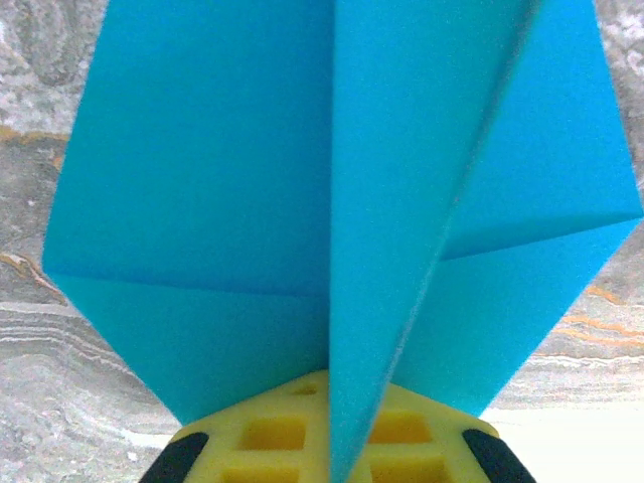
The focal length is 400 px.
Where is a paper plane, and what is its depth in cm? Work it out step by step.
Position in the image: (201, 181)
Opposite edges: (44, 241), (622, 241)
Size in the image = 622 - 44 = 578 px
Physical size ~ 9.0 cm
Depth = focal length * physical size / size in the image = 400 * 9.0 / 578 = 6.2 cm
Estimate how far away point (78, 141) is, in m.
0.058
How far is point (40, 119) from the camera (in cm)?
7.2
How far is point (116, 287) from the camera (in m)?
0.062
